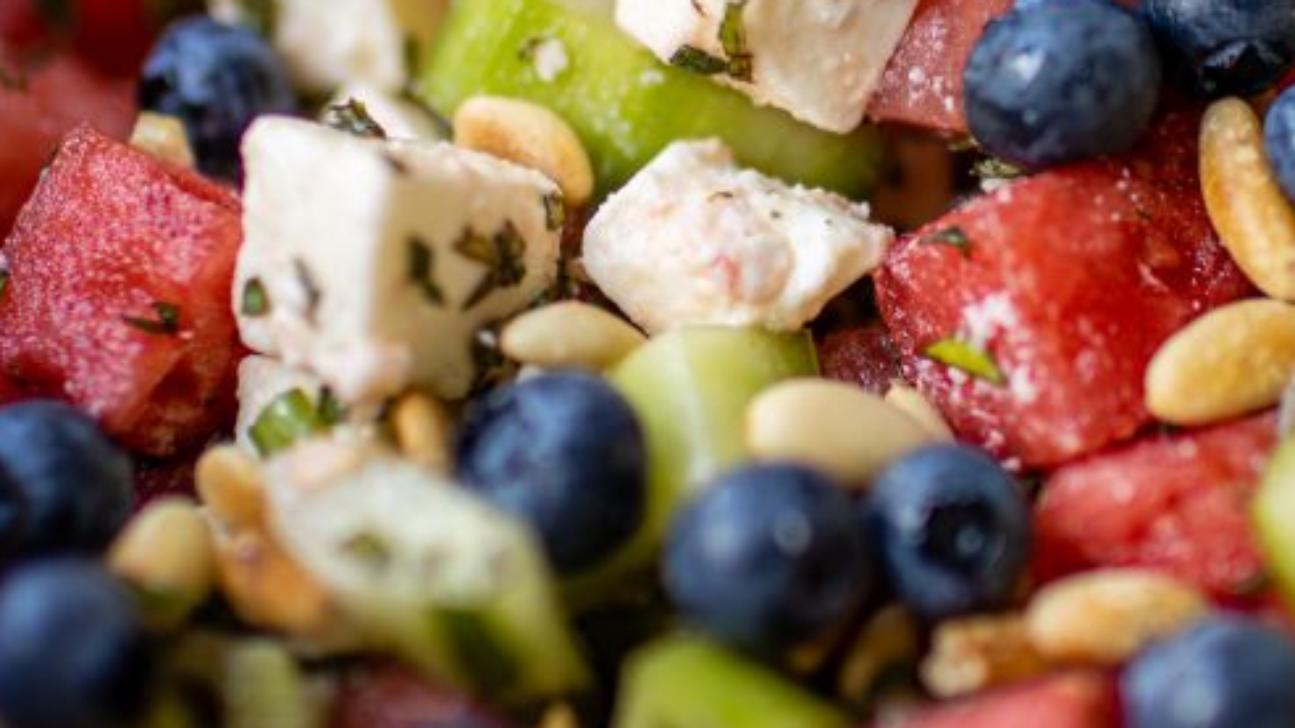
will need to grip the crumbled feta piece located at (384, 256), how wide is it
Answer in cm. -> 2.1 centimetres.
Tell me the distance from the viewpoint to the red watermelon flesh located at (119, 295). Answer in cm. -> 26.7 centimetres.
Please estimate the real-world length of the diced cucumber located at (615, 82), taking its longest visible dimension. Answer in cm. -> 3.3 centimetres.
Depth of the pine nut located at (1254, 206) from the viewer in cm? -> 26.8 centimetres.
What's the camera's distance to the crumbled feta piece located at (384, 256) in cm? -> 25.7 centimetres.
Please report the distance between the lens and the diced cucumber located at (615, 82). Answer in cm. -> 27.8 centimetres.
